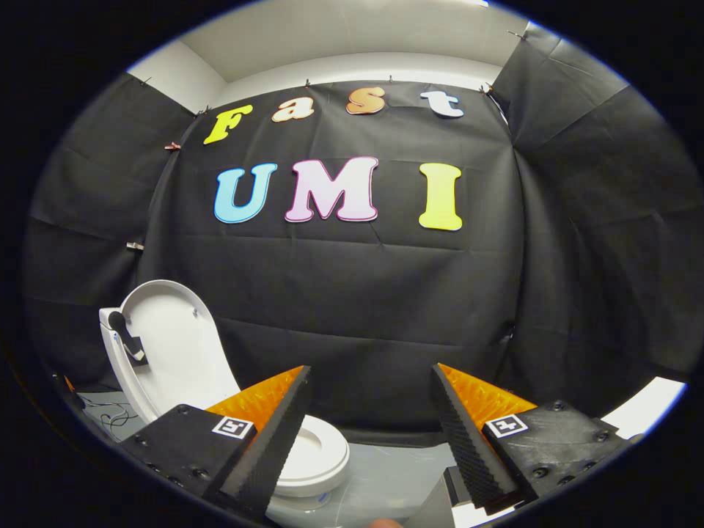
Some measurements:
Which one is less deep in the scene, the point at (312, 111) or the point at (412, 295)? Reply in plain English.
I'd say the point at (412, 295).

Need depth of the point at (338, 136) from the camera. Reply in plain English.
The depth is 0.922 m.

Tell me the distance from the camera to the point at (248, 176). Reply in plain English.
The camera is 0.998 m from the point at (248, 176).

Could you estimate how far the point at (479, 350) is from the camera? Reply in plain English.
Roughly 0.678 m from the viewpoint.

